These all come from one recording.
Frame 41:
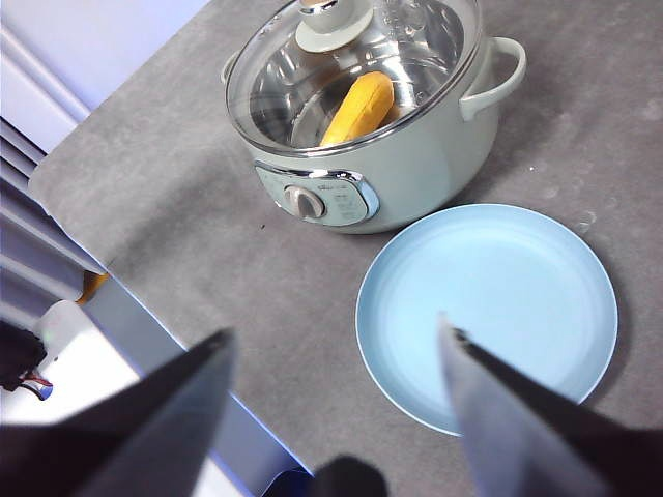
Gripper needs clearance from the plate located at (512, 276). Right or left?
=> left
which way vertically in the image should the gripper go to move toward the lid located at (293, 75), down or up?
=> up
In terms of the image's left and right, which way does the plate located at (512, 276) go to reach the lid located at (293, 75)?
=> left
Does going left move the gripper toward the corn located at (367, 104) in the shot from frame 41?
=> no
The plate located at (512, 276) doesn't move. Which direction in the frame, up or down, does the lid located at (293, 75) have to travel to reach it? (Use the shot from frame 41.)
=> down
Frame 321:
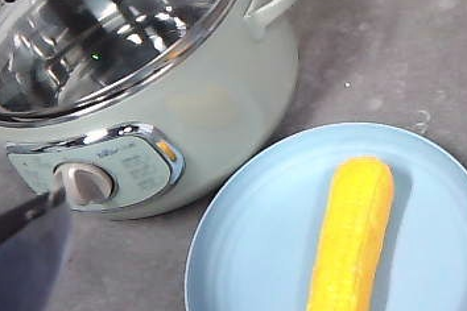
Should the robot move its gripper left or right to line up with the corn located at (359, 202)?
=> right
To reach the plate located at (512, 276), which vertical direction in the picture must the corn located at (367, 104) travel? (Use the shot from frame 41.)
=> down
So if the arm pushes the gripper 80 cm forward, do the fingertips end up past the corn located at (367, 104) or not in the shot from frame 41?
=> yes
